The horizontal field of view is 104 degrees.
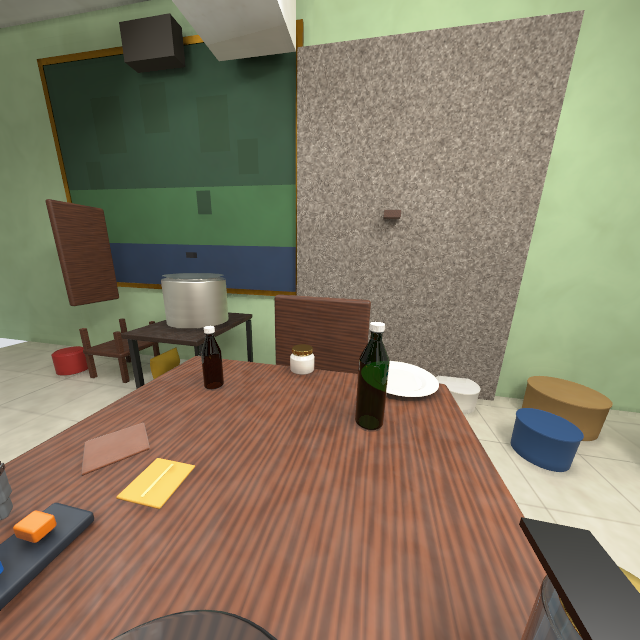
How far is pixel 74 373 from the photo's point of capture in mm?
2335

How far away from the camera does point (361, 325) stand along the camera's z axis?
1.078 m

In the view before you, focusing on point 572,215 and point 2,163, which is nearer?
point 572,215

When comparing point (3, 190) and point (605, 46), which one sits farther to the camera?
point (3, 190)

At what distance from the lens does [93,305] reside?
2.807m

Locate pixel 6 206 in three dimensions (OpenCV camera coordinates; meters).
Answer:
(-3.448, -1.248, 2.705)

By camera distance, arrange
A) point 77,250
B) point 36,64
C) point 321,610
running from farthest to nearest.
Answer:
point 36,64, point 77,250, point 321,610

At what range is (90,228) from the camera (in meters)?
2.186

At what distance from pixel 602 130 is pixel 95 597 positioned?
9.785ft

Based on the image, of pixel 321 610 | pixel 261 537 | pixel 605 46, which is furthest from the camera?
pixel 605 46

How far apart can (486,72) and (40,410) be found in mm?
3889

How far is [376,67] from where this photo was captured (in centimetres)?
170.1

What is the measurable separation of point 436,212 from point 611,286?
1.401 metres

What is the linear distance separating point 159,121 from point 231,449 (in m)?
2.837

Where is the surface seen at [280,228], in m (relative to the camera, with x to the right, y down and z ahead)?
(-0.348, -0.806, 2.166)

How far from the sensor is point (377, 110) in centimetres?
176.1

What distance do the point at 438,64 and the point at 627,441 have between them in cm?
283.4

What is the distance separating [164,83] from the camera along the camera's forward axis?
6.751 feet

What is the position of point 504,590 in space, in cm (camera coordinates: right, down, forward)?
(24.4, 35.8, 32.6)

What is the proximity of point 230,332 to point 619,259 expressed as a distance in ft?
10.600

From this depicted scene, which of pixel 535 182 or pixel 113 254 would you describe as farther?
pixel 113 254

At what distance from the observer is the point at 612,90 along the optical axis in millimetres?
1569

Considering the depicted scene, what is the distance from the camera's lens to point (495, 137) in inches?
65.71
